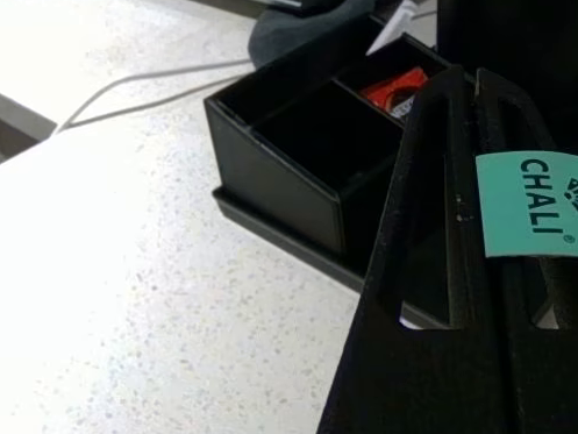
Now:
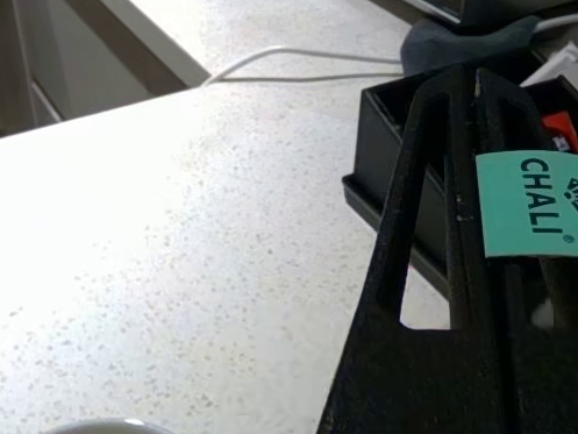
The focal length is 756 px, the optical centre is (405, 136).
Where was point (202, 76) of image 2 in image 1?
[50, 126]
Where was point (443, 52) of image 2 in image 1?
[291, 39]
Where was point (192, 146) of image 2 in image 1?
[51, 202]
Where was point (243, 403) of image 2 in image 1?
out of view
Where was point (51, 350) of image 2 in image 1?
out of view
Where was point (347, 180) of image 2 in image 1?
[217, 194]
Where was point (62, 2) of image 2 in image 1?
out of view
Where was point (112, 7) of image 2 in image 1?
out of view
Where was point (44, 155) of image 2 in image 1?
out of view
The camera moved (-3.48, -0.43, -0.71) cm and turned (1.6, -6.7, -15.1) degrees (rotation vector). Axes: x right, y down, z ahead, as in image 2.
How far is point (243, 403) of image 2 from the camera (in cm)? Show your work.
Match in image 1: out of view, so can't triangulate
Depth by eye ≈ 40.1 cm
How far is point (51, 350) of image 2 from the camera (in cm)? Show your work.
Match in image 1: out of view, so can't triangulate
Depth by eye ≈ 41.1 cm
